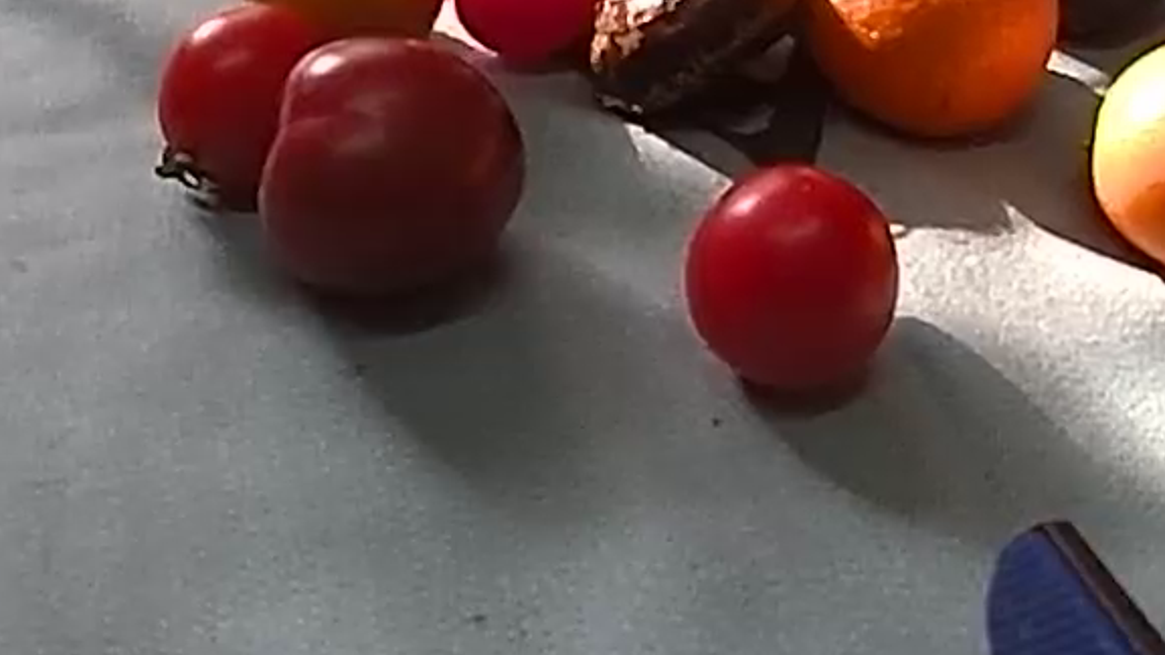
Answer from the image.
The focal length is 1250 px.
Would you need to add to the smaller red fruit seen at <789, 265>'s x-coordinate to reach the centre's x? -> no
Hit the smaller red fruit seen at <789, 265> sideways toward the nearest side edge of the frame. Which way is that, left or right? -> right
